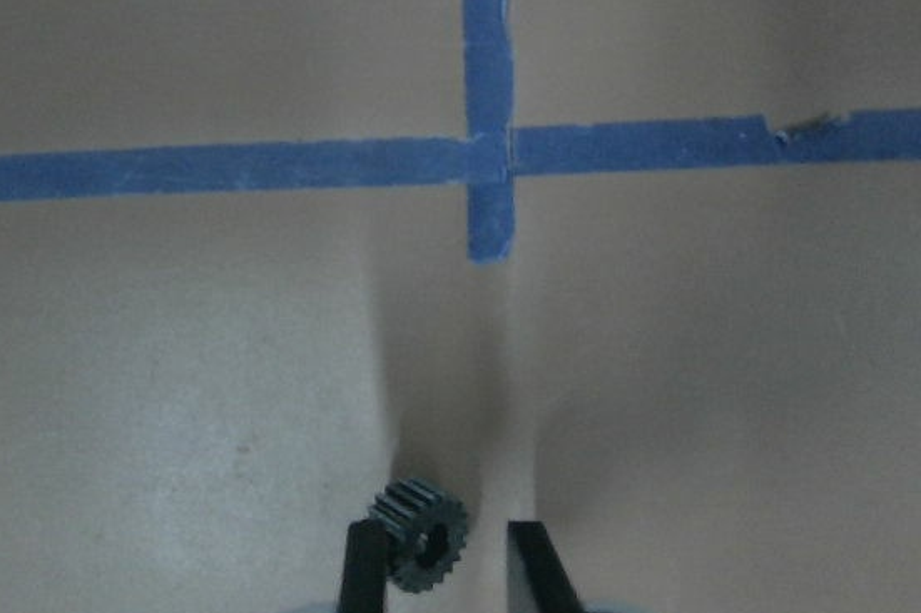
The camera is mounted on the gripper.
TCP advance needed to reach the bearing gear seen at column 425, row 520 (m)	0.008
